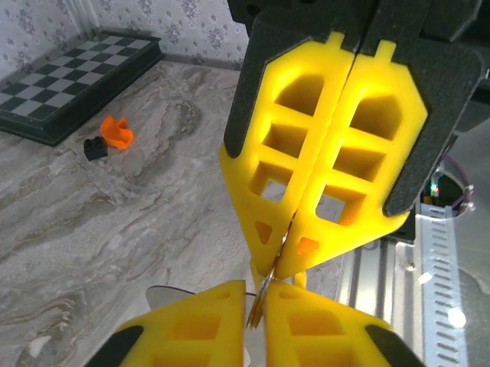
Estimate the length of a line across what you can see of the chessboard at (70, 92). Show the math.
True size ≈ 36.4 cm
Edge pixels: (4, 131), (158, 43)
Size in the image = sqrt((158 - 4)^2 + (131 - 43)^2) = 177 px
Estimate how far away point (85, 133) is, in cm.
54.6
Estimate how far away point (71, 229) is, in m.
0.410
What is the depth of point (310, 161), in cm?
7.7
